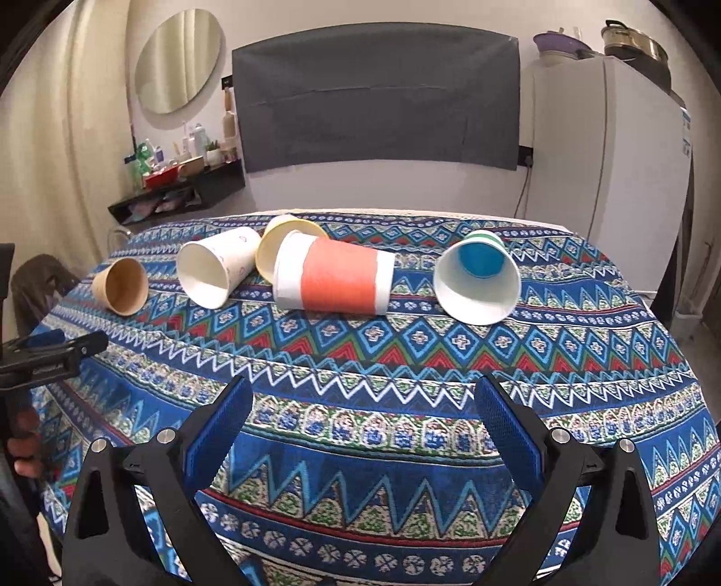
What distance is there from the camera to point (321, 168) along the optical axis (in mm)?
1033

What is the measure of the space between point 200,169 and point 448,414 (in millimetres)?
1102

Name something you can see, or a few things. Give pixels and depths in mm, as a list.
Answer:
- orange-banded cup (335,282): 213 mm

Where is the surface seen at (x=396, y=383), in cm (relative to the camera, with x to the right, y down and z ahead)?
(2.6, 5.8, 18.5)

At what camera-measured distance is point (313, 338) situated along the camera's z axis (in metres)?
0.226

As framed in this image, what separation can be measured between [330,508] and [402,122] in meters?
1.109

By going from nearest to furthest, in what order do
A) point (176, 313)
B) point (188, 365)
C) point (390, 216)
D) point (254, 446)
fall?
1. point (254, 446)
2. point (188, 365)
3. point (176, 313)
4. point (390, 216)

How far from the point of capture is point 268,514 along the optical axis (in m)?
0.111

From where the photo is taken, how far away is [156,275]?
33.9 centimetres

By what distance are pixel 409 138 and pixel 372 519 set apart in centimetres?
110.8

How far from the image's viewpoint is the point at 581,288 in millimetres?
252

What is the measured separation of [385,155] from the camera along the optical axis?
974mm

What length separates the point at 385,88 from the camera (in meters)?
0.807

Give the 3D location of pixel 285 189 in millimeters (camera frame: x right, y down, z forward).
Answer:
(-321, -481, 1109)

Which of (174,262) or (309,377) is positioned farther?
(174,262)

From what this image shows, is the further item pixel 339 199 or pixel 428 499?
pixel 339 199

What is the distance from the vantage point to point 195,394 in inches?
7.01

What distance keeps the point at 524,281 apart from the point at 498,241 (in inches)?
3.04
